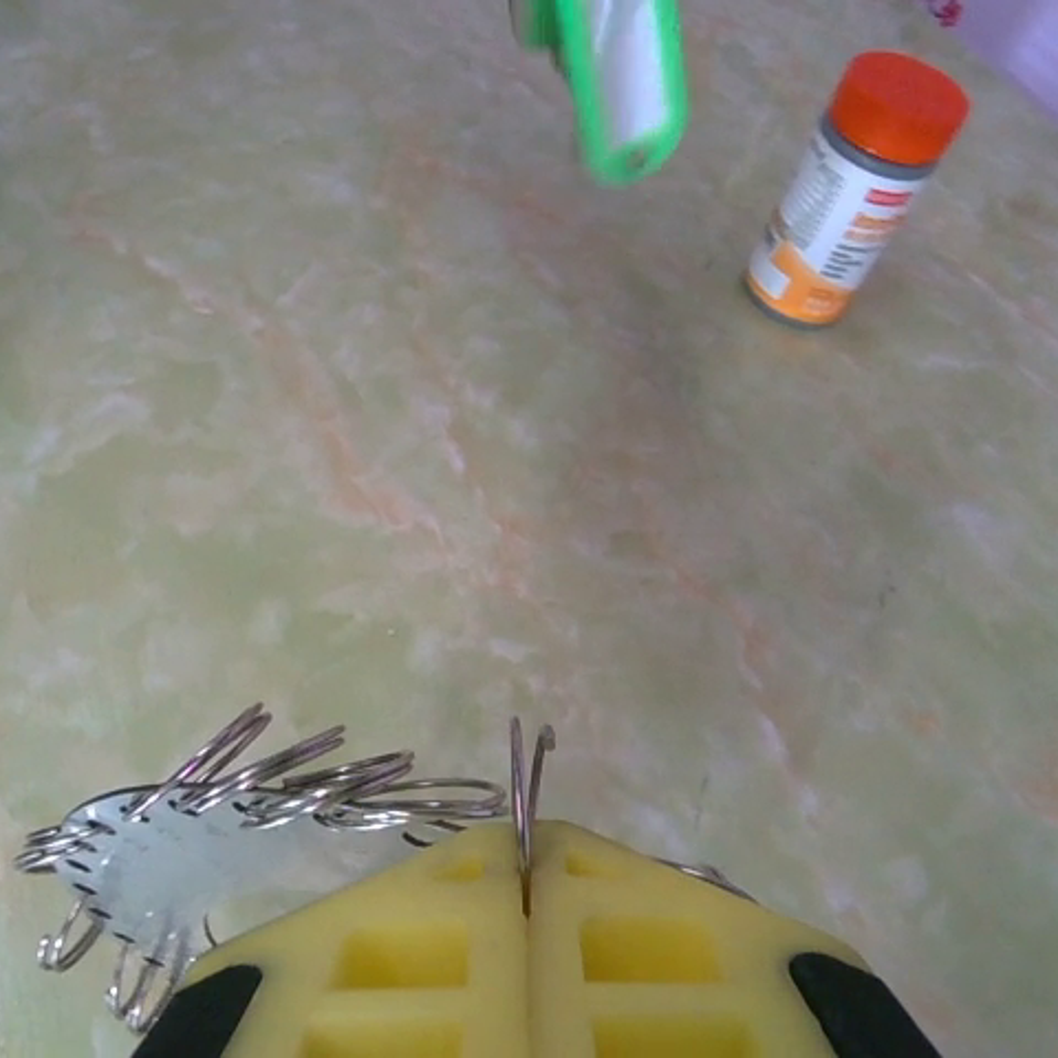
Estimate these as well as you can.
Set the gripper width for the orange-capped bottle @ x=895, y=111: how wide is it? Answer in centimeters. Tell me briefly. Best guess: 4.8 centimetres.
